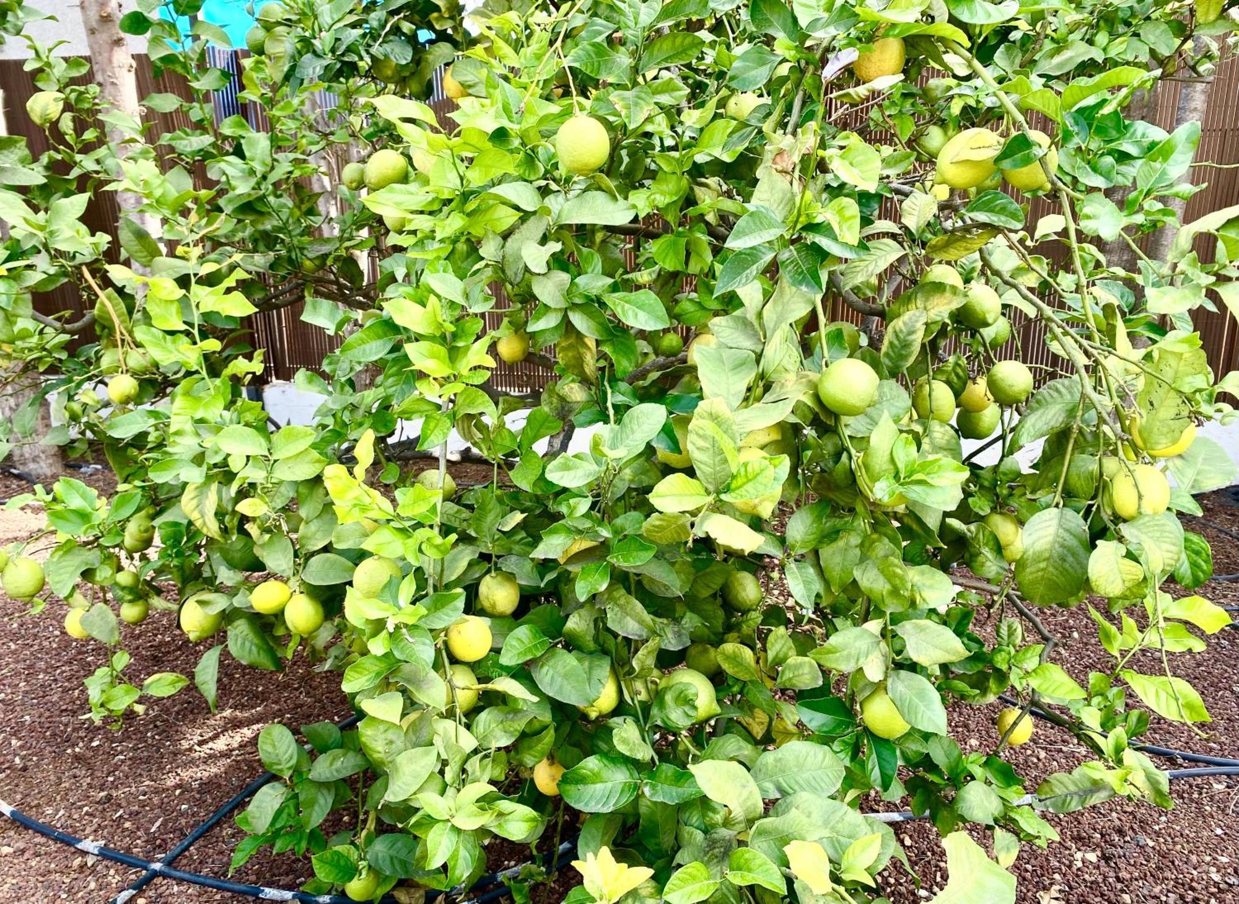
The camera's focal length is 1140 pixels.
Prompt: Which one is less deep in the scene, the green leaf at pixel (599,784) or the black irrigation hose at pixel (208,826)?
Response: The green leaf.

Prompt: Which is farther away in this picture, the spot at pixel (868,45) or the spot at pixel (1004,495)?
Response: The spot at pixel (1004,495).

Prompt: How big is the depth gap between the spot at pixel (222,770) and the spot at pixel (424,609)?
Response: About 891 millimetres.

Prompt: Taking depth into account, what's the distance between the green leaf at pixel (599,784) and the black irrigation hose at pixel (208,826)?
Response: About 975 millimetres.

